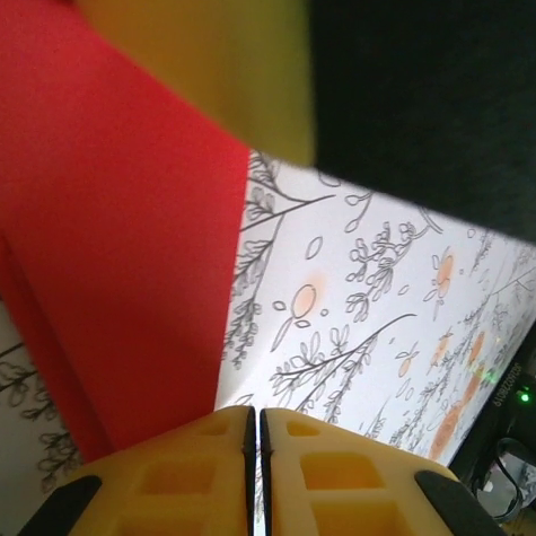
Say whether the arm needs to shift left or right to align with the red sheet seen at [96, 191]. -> Left.
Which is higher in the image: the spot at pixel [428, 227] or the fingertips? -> The spot at pixel [428, 227].
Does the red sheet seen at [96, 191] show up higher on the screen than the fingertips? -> Yes.
